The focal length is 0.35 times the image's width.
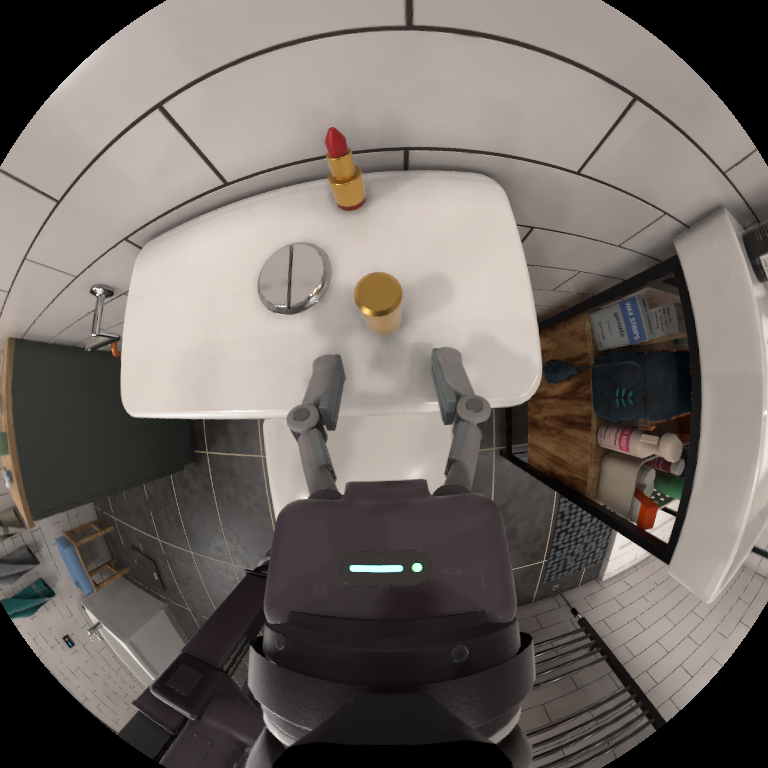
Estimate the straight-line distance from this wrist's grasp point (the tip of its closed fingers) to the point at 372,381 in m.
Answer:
0.036

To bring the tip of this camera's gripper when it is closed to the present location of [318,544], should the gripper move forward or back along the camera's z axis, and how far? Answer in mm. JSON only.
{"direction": "back", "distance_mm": 70}

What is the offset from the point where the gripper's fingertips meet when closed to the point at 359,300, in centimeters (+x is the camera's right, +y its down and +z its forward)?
(-1.2, -3.3, -0.7)

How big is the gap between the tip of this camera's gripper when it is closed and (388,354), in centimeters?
3.8

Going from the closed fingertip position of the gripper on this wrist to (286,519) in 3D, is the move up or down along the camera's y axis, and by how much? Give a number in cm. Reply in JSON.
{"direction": "down", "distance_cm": 3.6}

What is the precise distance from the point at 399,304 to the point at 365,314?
16mm

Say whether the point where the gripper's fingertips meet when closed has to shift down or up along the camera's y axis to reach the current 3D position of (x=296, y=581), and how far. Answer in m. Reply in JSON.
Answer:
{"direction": "down", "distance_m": 0.046}

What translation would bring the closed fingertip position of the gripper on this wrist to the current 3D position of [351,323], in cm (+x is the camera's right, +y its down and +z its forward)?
(-2.1, -3.3, 3.7)

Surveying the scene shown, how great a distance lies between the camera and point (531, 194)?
0.177 m

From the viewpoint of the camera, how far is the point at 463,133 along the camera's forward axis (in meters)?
0.120

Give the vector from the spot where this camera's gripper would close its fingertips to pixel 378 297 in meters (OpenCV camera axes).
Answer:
(-0.004, -0.034, -0.008)

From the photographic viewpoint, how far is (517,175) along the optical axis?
0.512 ft

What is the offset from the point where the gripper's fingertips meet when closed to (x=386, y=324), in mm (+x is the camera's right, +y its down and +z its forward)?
(0, -26, 11)

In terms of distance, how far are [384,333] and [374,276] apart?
4.3 centimetres

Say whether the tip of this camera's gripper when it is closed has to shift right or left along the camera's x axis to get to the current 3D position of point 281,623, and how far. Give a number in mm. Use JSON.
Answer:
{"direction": "left", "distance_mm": 23}

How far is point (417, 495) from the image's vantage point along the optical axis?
0.200ft

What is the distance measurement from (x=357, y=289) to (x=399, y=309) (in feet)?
0.073

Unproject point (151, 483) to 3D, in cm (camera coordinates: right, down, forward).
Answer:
(-128.3, 54.9, 99.6)

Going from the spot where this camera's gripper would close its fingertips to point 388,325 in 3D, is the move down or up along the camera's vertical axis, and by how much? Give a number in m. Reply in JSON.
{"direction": "up", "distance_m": 0.026}

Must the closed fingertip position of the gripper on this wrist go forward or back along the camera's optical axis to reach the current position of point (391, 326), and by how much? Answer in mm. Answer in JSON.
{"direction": "forward", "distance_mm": 20}
